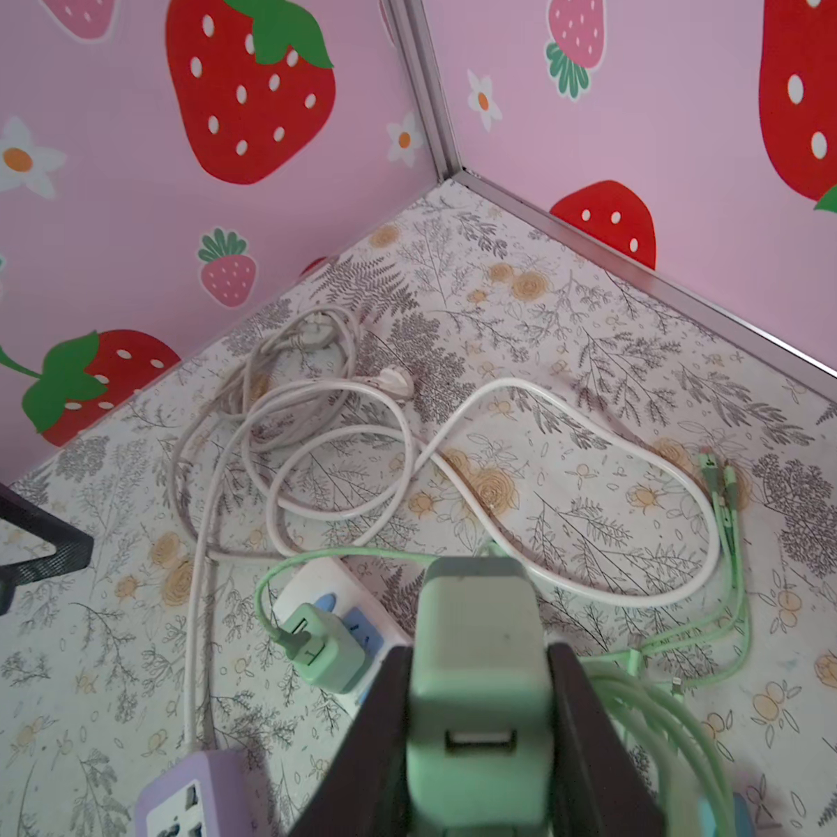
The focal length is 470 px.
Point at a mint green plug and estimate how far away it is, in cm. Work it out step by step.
Location: (328, 660)
Edges: (293, 612), (349, 684)
Apparent size = √((349 − 293)² + (684 − 612)²) = 91 px
Real size ≈ 5.1 cm
Distance = focal length × real size ÷ apparent size = 470 × 5.1 ÷ 91 = 26.3 cm
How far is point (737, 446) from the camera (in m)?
0.354
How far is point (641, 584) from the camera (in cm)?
31.8
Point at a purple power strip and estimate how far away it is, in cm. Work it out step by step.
Location: (193, 803)
Edges: (140, 793), (245, 793)
Apparent size = 245 − 140 = 105 px
Real size ≈ 6.1 cm
Distance = focal length × real size ÷ apparent size = 470 × 6.1 ÷ 105 = 27.3 cm
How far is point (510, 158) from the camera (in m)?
0.575
